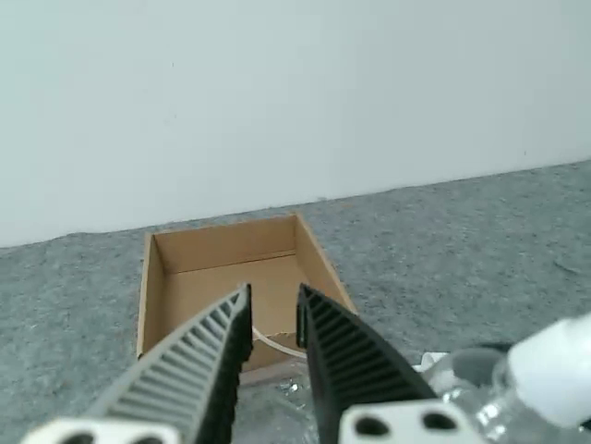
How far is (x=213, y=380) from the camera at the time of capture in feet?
0.29

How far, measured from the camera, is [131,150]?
0.54 m

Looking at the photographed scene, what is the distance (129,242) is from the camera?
537 mm

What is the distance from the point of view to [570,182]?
0.66m

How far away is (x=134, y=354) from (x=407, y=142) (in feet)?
1.59

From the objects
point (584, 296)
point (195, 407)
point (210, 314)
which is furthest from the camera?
point (584, 296)

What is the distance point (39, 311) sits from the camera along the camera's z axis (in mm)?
440

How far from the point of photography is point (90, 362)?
0.38 metres

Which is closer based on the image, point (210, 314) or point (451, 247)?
point (210, 314)

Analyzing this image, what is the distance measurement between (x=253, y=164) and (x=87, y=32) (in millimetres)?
251

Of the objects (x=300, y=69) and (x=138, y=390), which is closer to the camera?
(x=138, y=390)

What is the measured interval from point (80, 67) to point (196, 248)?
0.24 meters

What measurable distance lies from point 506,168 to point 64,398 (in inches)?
27.90

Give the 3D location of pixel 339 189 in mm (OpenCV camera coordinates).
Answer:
(72, -58, 664)

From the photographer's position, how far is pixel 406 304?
45.2cm

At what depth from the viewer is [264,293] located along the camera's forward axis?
47.1cm

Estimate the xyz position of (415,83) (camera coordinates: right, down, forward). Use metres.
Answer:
(0.172, -0.202, 0.596)
